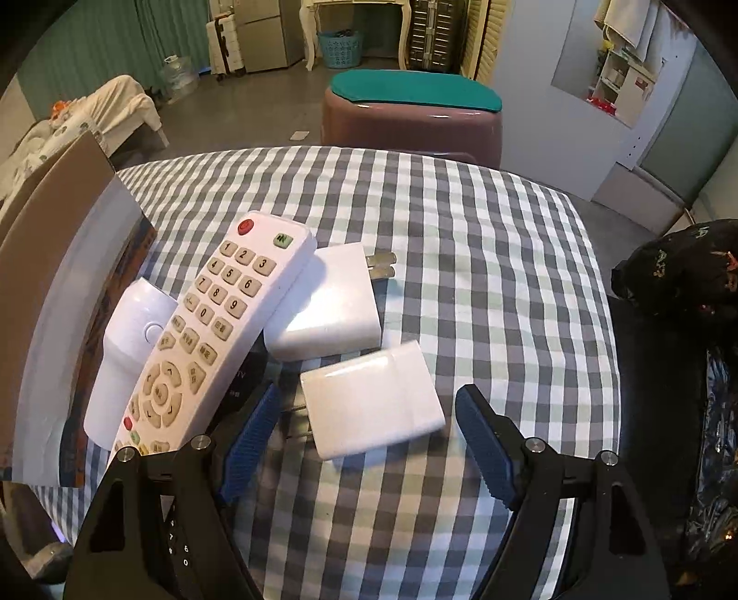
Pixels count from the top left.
1. From where this photo was taken, how far away is point (217, 379)?
A. 16.3 inches B. 33.2 inches C. 3.9 inches D. 8.0 inches
C
2. Can you tell how far point (483, 83) is from the camera?
A. 23.2 inches B. 13.2 inches C. 40.8 inches
C
3. Find how much deeper point (221, 157) is than point (228, 441) in this image.
A. 9.8 inches B. 5.8 inches
B
4. farther from camera: point (378, 484) or point (206, 126)?
A. point (378, 484) B. point (206, 126)
B
5. How far is point (532, 386) from where the picture was taken?
A. 8.0 inches B. 5.2 inches
B
6. Tell me how far it is between point (378, 484) and point (228, 441).
A. 5.0 inches B. 1.1 inches C. 3.0 inches D. 1.8 inches
C
7. How far does point (217, 379) sit from point (206, 126)?
A. 73.1 inches B. 39.3 inches C. 21.1 inches
A
